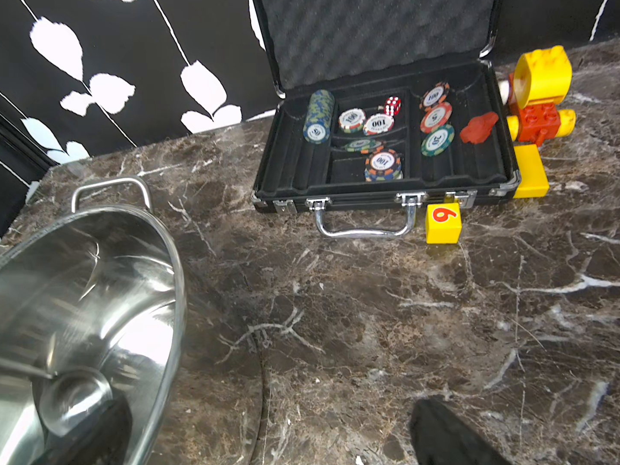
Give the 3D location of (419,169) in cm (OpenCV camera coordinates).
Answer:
(12.2, -6.6, 36.0)

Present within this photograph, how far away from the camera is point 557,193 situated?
1.076 ft

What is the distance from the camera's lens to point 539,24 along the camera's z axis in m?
0.448

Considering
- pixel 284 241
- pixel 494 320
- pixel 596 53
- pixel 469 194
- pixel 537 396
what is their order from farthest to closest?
pixel 596 53, pixel 284 241, pixel 469 194, pixel 494 320, pixel 537 396

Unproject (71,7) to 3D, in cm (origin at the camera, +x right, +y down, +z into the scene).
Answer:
(-38.7, -34.1, 42.9)

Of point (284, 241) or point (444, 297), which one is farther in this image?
point (284, 241)

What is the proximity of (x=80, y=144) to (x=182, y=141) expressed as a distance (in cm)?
32.4

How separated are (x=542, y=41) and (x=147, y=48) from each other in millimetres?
599

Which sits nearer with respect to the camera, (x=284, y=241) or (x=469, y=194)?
(x=469, y=194)

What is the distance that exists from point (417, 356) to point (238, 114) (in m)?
0.495

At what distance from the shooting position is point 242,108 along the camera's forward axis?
55.8 centimetres

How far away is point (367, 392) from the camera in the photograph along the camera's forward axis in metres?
0.267

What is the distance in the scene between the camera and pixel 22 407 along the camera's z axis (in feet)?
0.766

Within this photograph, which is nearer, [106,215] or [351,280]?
[106,215]

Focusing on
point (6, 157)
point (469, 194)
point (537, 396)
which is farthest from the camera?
point (6, 157)

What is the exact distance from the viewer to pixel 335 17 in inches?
15.91

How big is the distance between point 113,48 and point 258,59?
26.0cm

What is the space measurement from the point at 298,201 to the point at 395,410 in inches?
8.79

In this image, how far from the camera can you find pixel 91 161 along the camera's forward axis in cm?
62.7

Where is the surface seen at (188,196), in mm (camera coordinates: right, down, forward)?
(-204, -55, 461)

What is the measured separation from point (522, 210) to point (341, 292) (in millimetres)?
195

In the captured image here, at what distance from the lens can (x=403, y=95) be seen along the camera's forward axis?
0.431 metres

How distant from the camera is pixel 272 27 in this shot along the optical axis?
1.370 feet
